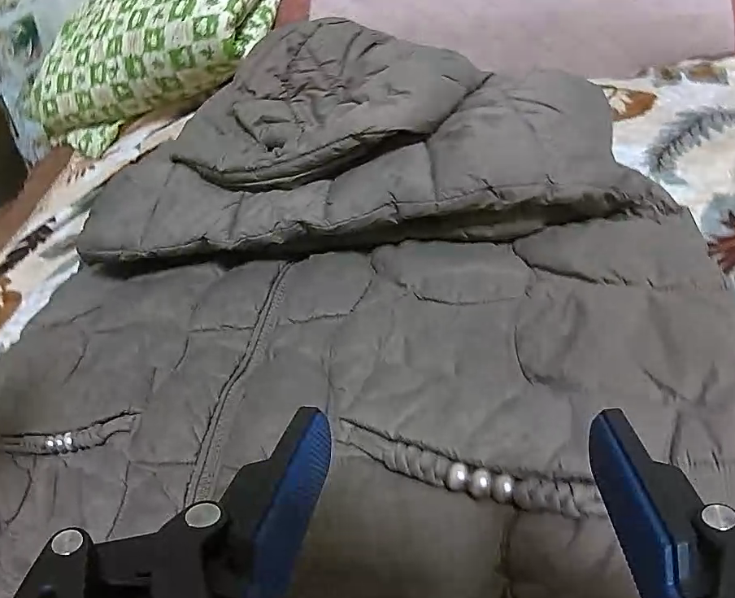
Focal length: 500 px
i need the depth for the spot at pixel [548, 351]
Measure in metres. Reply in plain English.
Depth: 0.213 meters.
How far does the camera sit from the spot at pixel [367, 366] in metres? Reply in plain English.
Roughly 0.242 meters.
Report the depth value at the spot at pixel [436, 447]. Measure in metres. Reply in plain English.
That's 0.195 meters.
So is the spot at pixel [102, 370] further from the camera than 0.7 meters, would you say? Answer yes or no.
no
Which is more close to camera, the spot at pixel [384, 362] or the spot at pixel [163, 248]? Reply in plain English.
The spot at pixel [384, 362] is nearer.
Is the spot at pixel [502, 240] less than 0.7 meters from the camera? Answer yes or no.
yes
